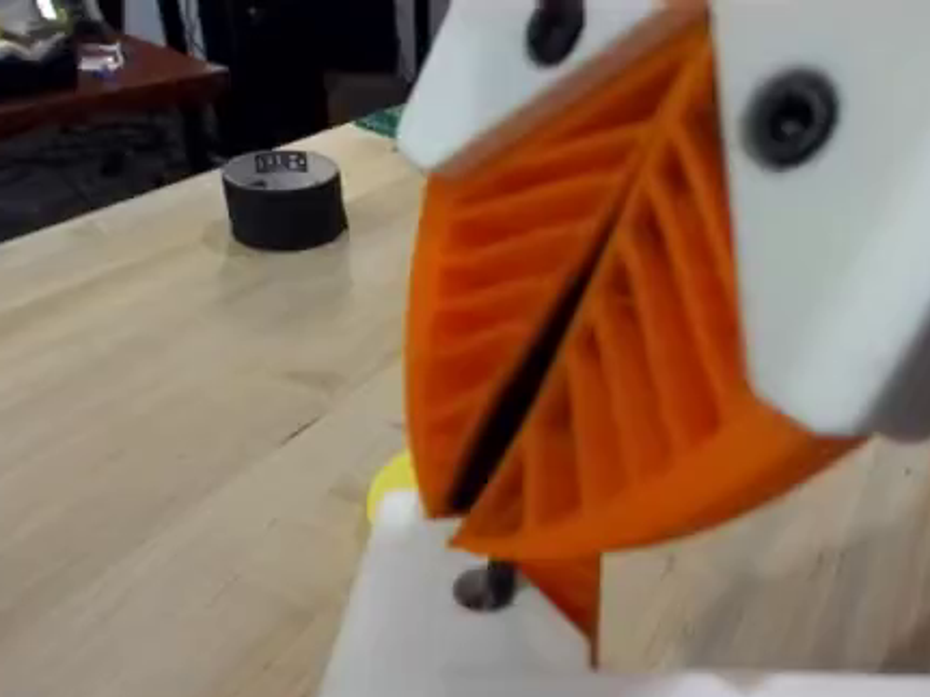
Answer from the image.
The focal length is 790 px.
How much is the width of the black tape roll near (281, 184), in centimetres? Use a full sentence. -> The breadth of the black tape roll near (281, 184) is about 8.2 cm.
